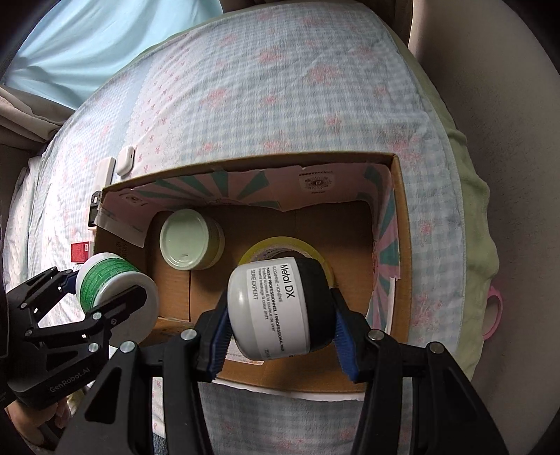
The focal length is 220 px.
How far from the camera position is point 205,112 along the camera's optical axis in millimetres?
284

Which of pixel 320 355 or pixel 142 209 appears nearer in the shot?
pixel 320 355

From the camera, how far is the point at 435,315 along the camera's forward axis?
0.190 m

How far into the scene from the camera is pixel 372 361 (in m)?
0.065

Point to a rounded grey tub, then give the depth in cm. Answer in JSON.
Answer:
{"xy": [277, 308], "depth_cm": 8.8}

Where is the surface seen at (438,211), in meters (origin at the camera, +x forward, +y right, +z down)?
(0.200, 0.184, -0.033)

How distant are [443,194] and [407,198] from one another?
0.167ft

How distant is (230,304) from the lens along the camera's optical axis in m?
0.094

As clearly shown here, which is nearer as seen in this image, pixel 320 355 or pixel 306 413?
pixel 320 355

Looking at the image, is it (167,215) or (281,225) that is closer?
(281,225)

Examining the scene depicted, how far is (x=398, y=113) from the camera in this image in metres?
0.218

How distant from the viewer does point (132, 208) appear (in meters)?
0.239

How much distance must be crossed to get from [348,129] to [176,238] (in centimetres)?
24.2

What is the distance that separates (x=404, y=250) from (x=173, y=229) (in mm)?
228

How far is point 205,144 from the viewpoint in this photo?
0.276 metres

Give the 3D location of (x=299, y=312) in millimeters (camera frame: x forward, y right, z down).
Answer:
(88, 8, 31)

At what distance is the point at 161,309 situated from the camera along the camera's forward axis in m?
0.263

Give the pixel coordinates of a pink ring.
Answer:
(494, 312)
